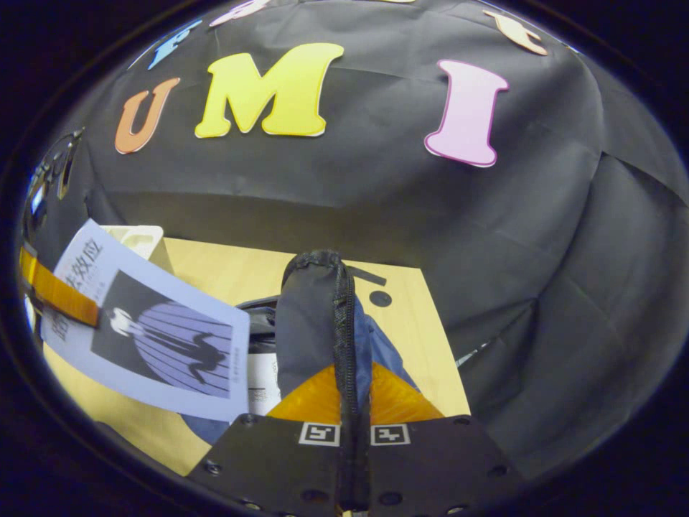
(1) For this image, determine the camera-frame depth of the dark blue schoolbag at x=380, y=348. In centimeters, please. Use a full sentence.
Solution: Measured from the camera, the dark blue schoolbag at x=380, y=348 is 37.4 centimeters away.
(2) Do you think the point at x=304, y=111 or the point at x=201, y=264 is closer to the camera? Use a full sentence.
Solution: Between the point at x=201, y=264 and the point at x=304, y=111, the nearer to the camera turns out to be the point at x=304, y=111.
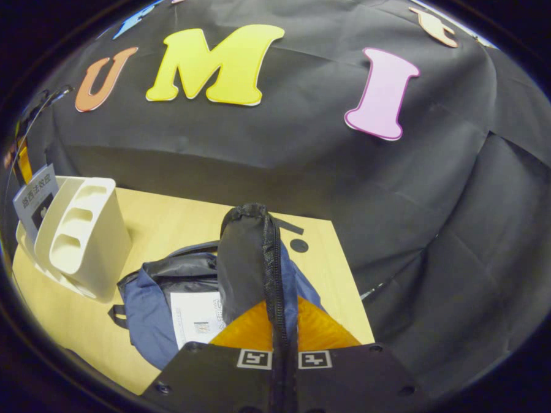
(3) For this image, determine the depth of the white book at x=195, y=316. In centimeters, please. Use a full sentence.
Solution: Measured from the camera, the white book at x=195, y=316 is 28.4 centimeters away.
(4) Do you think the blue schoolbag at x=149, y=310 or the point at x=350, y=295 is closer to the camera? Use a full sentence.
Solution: Between the point at x=350, y=295 and the blue schoolbag at x=149, y=310, the nearer to the camera turns out to be the blue schoolbag at x=149, y=310.
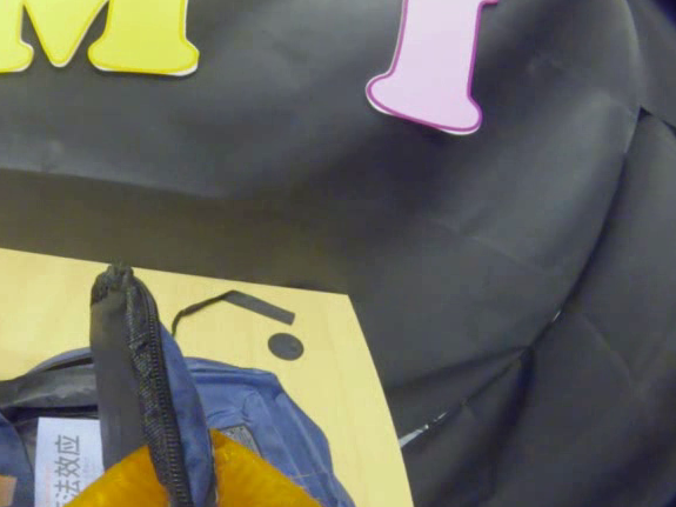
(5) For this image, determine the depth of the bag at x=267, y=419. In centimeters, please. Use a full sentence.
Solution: Measured from the camera, the bag at x=267, y=419 is 37.7 centimeters away.
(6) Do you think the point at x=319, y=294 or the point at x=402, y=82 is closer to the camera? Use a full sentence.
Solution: Between the point at x=402, y=82 and the point at x=319, y=294, the nearer to the camera turns out to be the point at x=402, y=82.
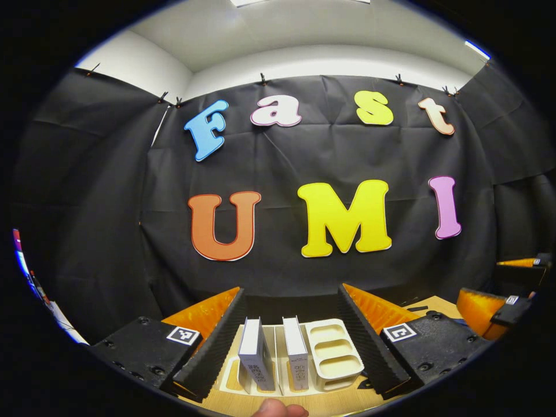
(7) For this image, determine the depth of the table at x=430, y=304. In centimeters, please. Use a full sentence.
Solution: Measured from the camera, the table at x=430, y=304 is 47.3 centimeters away.
